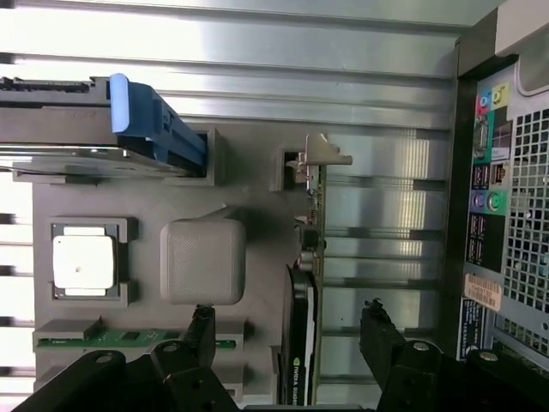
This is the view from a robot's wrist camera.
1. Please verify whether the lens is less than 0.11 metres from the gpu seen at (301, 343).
nope
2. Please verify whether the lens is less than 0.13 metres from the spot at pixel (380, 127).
nope
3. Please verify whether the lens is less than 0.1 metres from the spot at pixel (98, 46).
nope
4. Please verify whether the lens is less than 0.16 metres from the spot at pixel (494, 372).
yep
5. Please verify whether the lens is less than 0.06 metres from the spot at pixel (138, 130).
nope
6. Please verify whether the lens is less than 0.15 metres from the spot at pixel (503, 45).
nope
